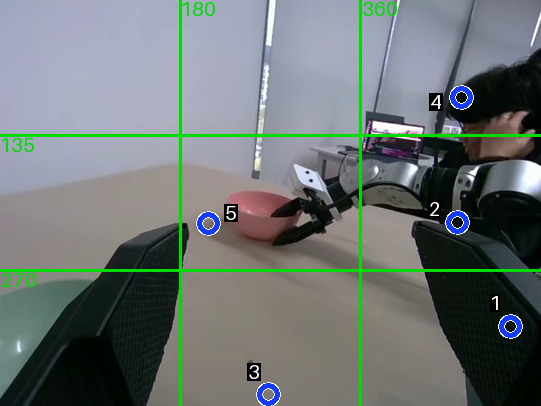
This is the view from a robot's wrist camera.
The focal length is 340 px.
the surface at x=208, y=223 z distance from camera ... 0.569 m.
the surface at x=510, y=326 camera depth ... 0.062 m.
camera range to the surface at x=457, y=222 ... 0.424 m.
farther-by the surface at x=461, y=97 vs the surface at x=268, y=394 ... 0.271 m.
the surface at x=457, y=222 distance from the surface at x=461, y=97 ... 0.231 m.
